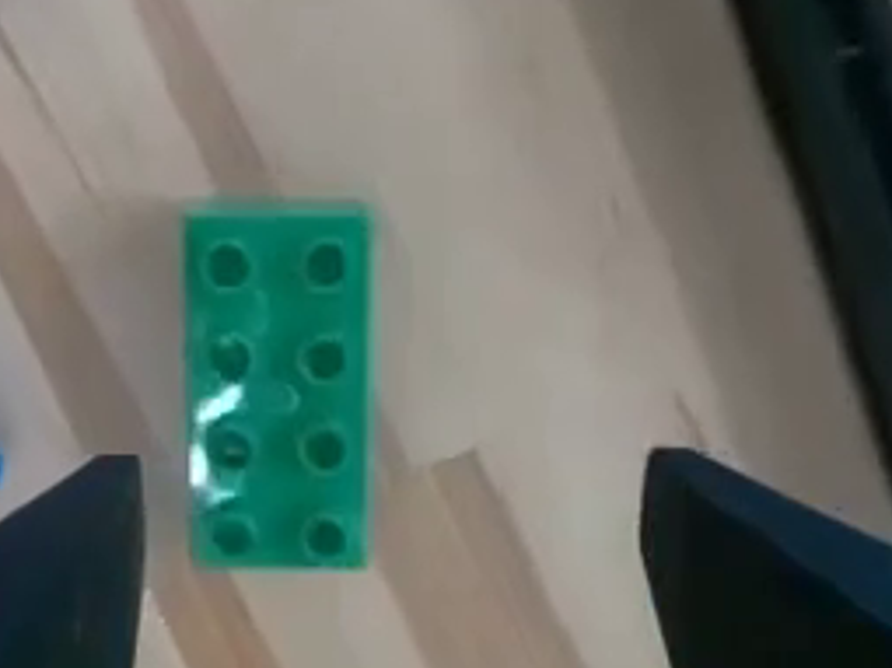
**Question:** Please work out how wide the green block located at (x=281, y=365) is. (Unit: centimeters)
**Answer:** 3.1 centimeters

